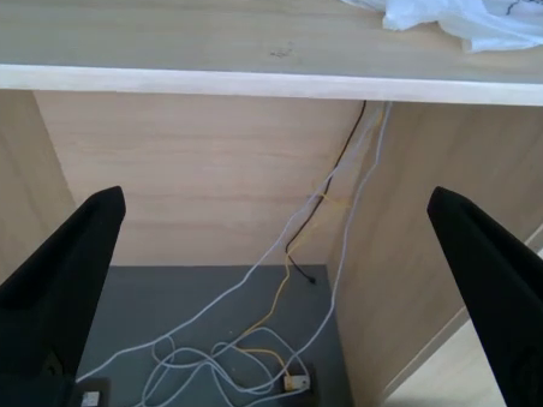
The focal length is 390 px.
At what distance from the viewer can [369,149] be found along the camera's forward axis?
0.937 metres

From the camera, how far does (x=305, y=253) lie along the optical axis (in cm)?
124.4

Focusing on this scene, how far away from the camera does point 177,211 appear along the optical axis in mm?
1069

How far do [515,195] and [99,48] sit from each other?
497mm

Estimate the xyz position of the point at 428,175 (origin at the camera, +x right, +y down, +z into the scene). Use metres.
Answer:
(0.270, -0.046, 0.714)

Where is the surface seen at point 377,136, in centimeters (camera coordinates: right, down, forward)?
(23.2, -14.5, 90.3)

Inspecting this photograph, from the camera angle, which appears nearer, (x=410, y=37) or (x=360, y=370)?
(x=410, y=37)

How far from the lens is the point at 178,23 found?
325 millimetres

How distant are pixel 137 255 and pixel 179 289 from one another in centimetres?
16.3

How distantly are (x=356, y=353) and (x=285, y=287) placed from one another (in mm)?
291

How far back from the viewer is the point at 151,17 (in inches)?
12.98

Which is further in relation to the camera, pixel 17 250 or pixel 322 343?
pixel 322 343

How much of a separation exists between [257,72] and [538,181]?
39.0cm

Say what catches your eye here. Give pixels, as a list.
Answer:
- cables (226, 364)

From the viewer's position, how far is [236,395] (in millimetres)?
1027

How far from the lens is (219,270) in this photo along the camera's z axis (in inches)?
49.15

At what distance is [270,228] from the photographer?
1153 millimetres

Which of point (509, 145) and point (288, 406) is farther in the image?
point (288, 406)
